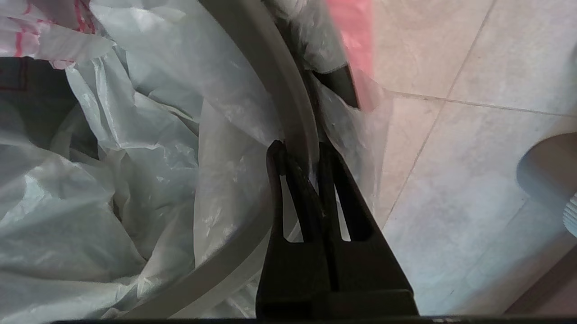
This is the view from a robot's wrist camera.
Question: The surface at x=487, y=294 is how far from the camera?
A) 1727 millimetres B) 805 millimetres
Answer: B

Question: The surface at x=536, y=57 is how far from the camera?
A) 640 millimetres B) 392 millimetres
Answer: B

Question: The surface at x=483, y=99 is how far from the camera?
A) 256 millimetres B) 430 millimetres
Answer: B

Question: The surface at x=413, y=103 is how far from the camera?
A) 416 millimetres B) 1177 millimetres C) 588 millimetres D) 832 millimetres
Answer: A

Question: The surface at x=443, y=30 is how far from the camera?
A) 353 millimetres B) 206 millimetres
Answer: A

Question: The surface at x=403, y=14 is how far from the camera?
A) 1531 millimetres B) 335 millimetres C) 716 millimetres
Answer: B

